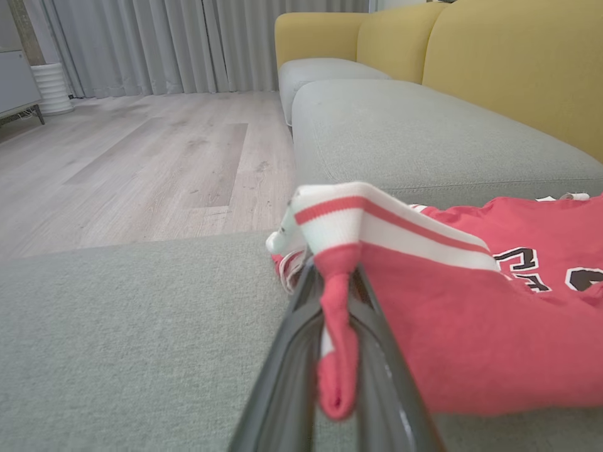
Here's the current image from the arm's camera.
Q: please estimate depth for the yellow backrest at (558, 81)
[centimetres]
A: 66.7 centimetres
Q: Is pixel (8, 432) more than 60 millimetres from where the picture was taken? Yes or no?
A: Yes
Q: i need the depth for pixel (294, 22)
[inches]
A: 92.6 inches
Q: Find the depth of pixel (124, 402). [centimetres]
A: 15.4 centimetres
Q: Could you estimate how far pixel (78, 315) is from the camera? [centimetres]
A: 21.4 centimetres
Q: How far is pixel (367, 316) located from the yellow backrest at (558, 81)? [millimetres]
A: 917 millimetres
